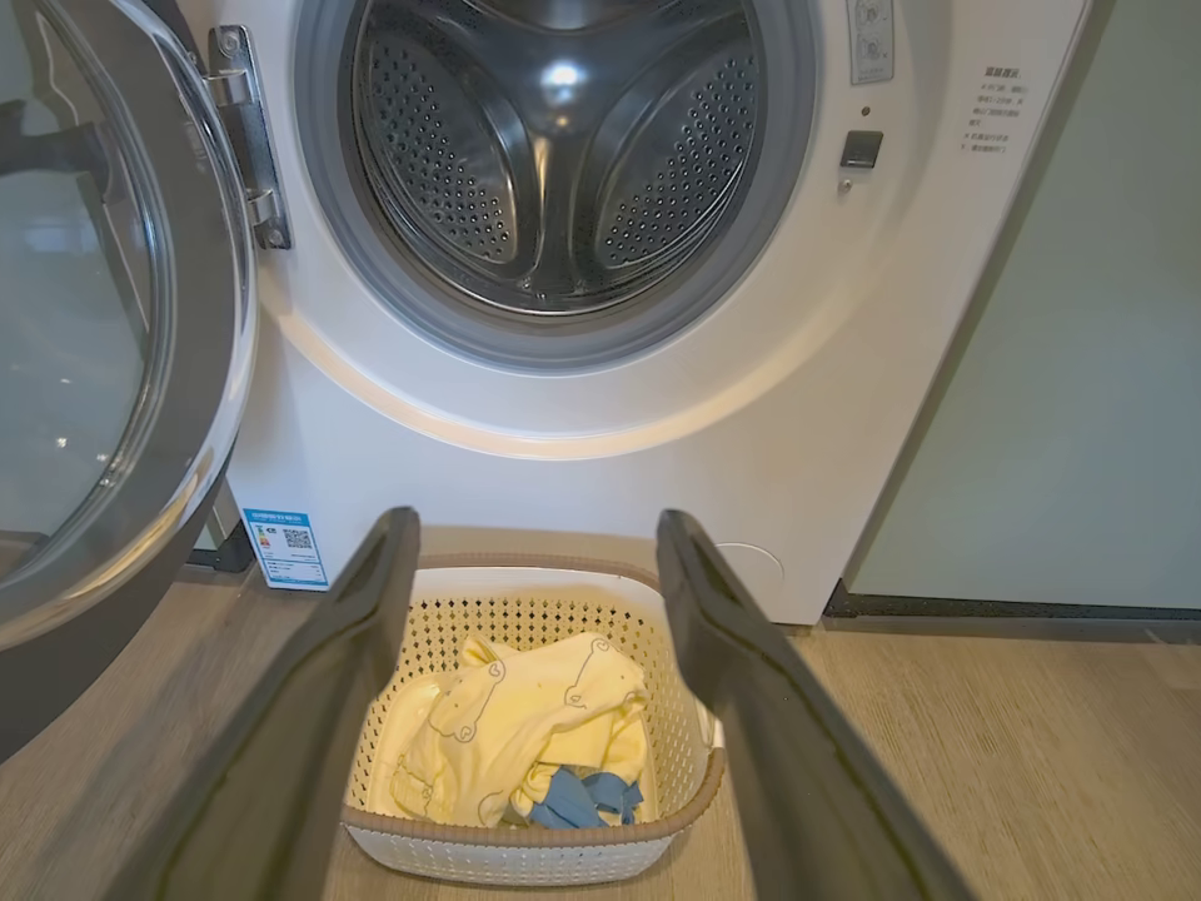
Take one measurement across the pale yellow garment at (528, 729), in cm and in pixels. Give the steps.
Actual size ~ 17.7 cm
Endpoints: (417, 732), (643, 727)
Apparent size = sqrt((643 - 417)**2 + (732 - 727)**2) = 226 px
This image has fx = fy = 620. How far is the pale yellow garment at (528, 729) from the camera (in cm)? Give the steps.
Distance = focal length * actual size / apparent size = 620 * 17.7 / 226 = 48.6 cm
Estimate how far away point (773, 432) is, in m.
0.489
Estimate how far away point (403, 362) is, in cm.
49.9
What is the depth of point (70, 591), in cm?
23.4
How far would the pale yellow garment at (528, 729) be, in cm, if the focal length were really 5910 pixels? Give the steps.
Distance = focal length * actual size / apparent size = 5910 * 17.7 / 226 = 462.9 cm
